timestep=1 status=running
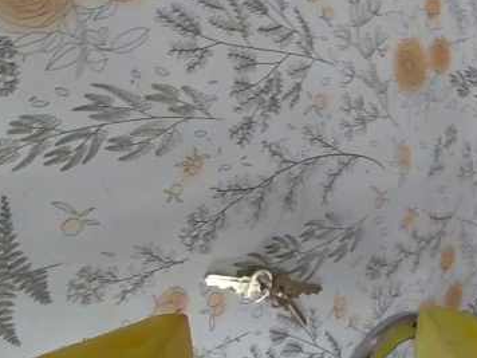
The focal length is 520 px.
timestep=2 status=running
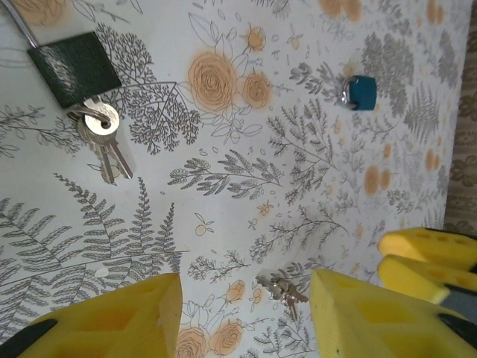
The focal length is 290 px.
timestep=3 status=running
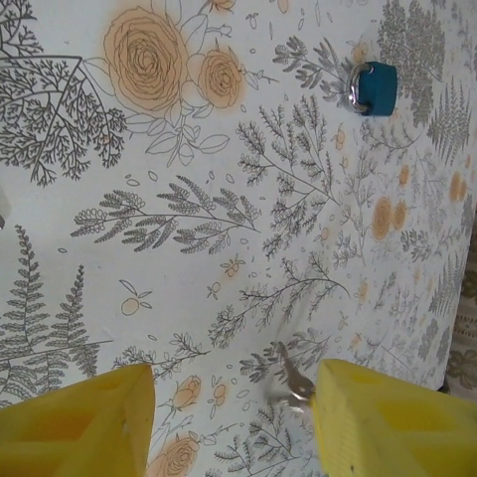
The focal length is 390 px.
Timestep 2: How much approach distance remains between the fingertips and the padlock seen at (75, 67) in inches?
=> Looks like 3.0 inches.
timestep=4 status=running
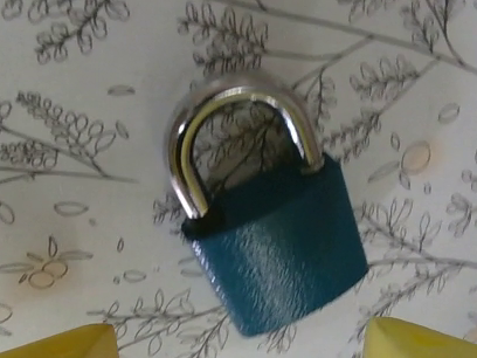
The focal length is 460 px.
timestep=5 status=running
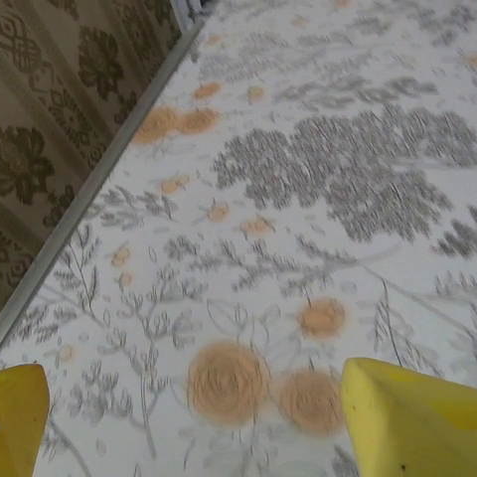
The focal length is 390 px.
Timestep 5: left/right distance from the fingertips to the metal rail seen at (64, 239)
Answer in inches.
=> Just about 3.8 inches left.
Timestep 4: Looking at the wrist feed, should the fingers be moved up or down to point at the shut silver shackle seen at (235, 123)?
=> Head up to aim at the shut silver shackle seen at (235, 123).
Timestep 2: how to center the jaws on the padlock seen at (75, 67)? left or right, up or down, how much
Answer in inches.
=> That's 3.2 inches left and 2.4 inches up.
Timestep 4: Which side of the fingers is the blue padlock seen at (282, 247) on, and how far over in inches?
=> Probably 0.3 inches right.
